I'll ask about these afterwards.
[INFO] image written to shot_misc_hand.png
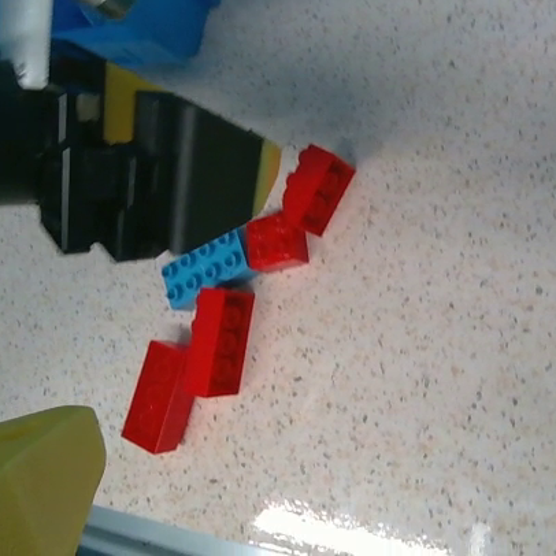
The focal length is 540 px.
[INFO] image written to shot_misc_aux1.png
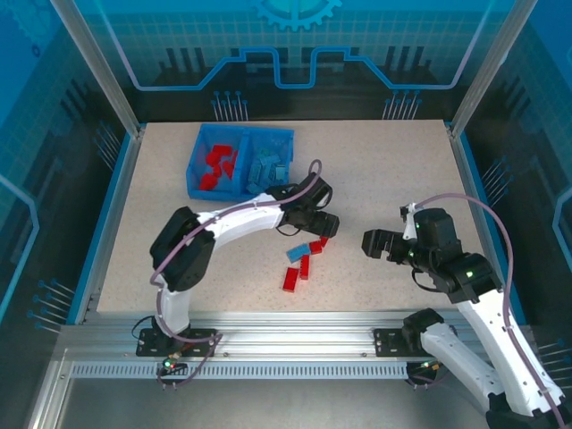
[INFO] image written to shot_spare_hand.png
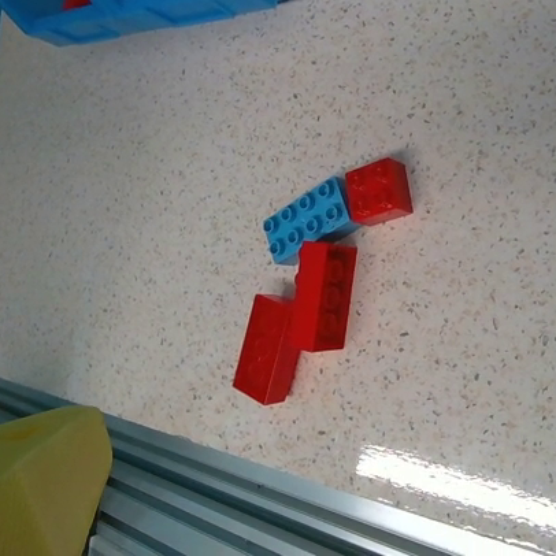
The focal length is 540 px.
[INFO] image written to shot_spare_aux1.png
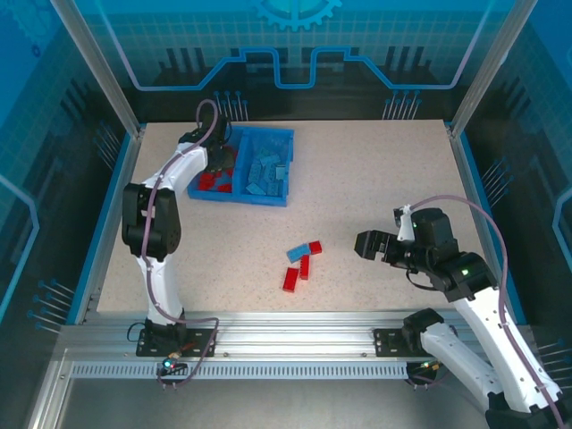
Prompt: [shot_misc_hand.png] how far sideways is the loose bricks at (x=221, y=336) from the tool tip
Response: 3.3 inches left.

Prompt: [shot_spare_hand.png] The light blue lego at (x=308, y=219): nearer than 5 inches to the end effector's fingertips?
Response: no

